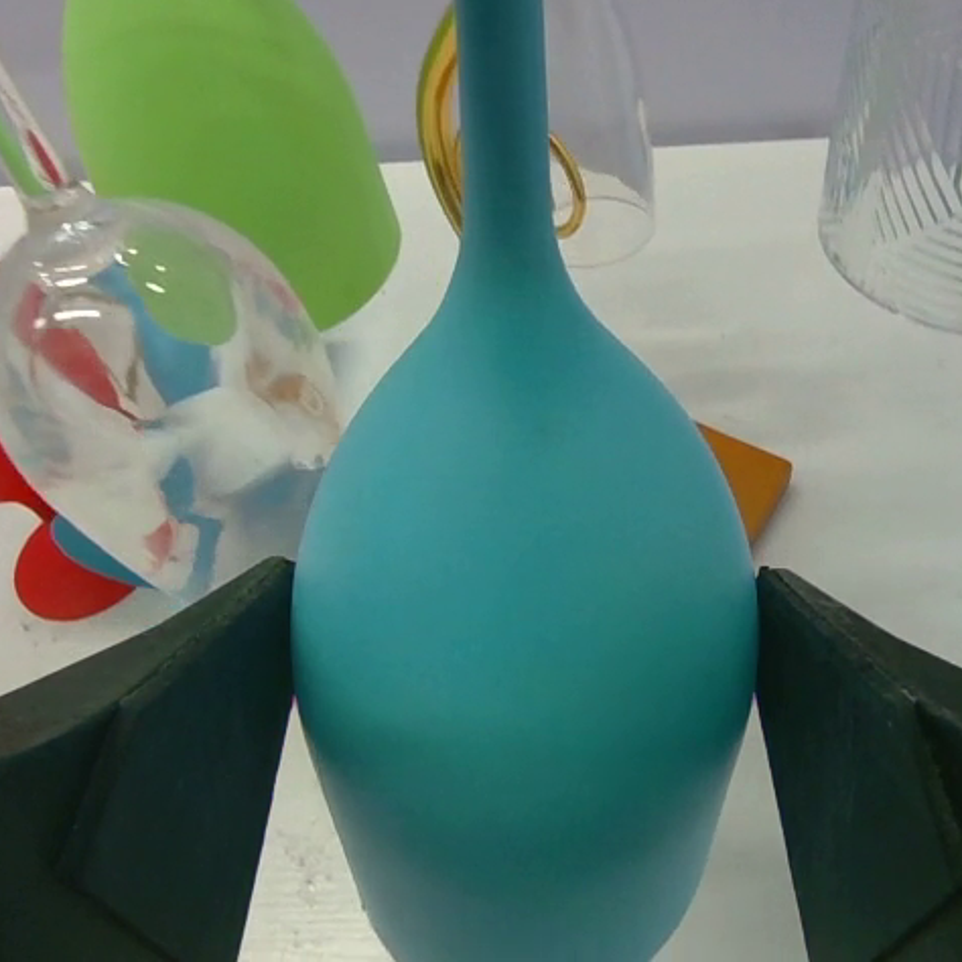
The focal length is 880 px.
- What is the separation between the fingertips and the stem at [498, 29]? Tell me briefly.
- The distance separating the stem at [498, 29] from the fingertips is 9.0 centimetres.
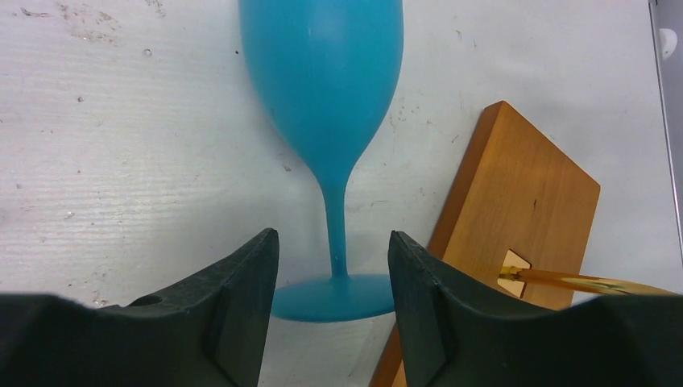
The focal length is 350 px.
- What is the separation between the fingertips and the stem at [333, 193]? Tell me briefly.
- The distance separating the stem at [333, 193] from the fingertips is 2.4 centimetres.
